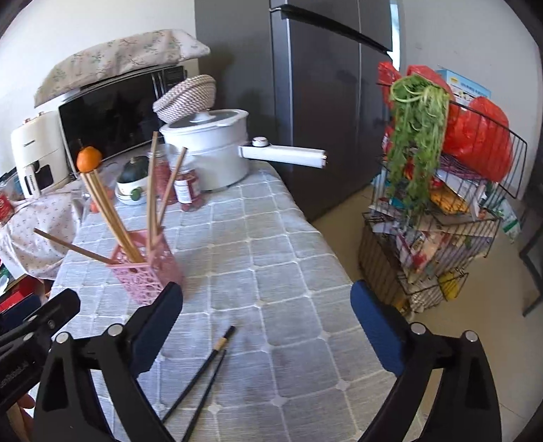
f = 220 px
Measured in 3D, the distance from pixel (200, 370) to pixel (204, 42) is 44.6 inches.
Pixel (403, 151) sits 12.0 inches from the camera.
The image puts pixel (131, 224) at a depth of 18.0 inches.
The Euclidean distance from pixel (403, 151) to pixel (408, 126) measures 1.9 inches.
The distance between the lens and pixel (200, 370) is 8.2 inches.
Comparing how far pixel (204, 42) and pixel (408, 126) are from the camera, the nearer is pixel (408, 126).
